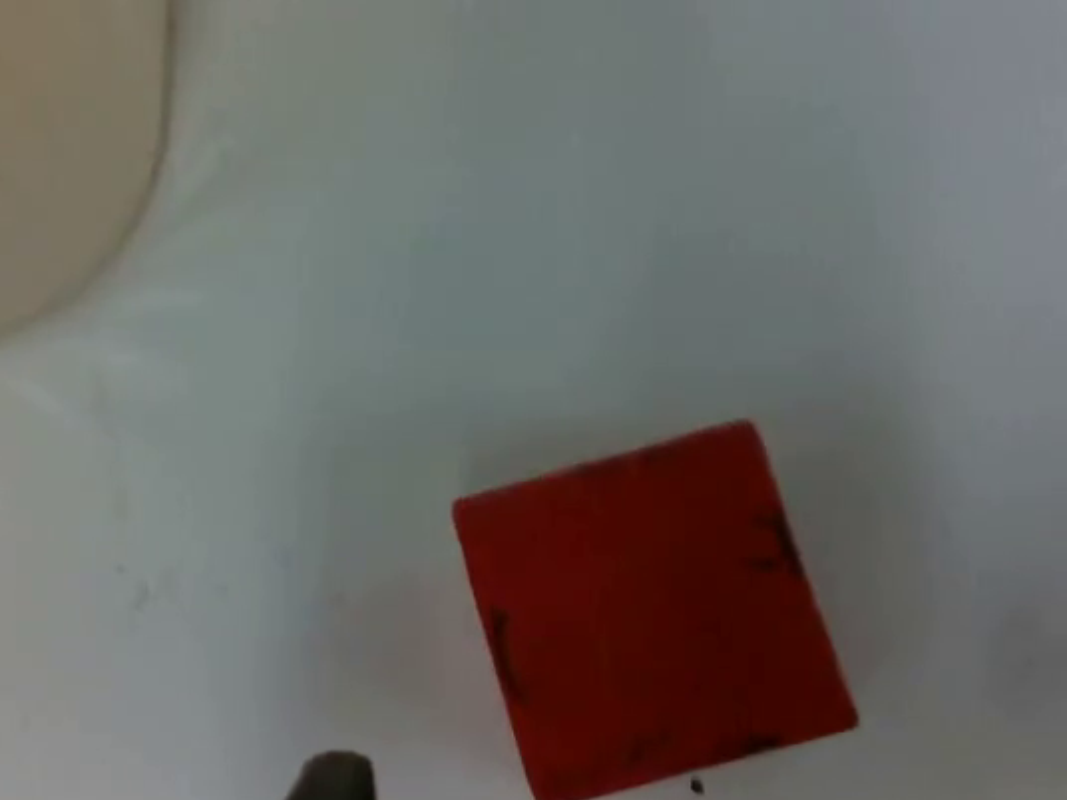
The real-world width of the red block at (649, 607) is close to 4.9 centimetres.
